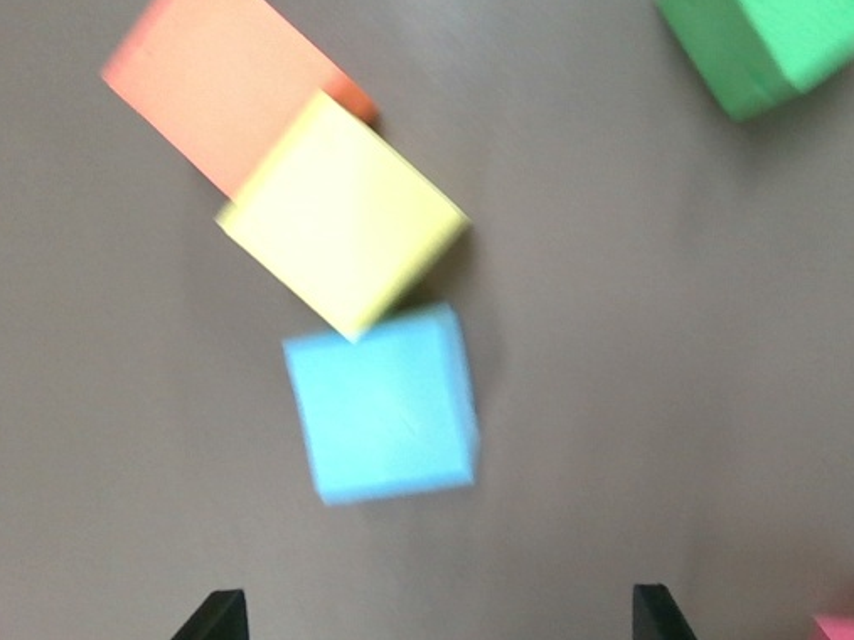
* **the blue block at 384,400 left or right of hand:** left
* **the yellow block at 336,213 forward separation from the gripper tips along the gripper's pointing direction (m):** 0.08
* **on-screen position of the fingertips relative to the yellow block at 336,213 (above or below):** below
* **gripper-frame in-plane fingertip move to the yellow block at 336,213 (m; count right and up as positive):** (-0.04, 0.10)
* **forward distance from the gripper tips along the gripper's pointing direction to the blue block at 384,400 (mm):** 82
